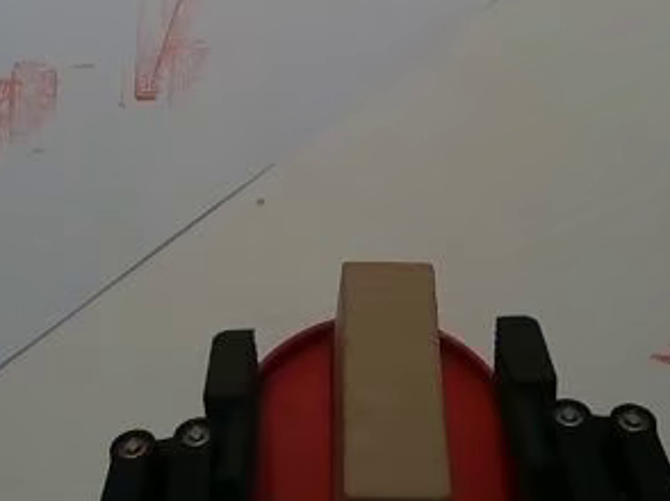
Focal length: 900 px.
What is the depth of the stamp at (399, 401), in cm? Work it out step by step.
Physical span ≈ 1.7 cm
Opposite edges: (336, 401), (443, 401)
Span in pixels = 443 - 336 = 107 px
Distance = focal length * physical span / span in pixels = 900 * 1.7 / 107 = 14.3 cm
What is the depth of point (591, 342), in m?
0.217
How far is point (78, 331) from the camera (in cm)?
20.8
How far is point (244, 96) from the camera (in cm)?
25.6
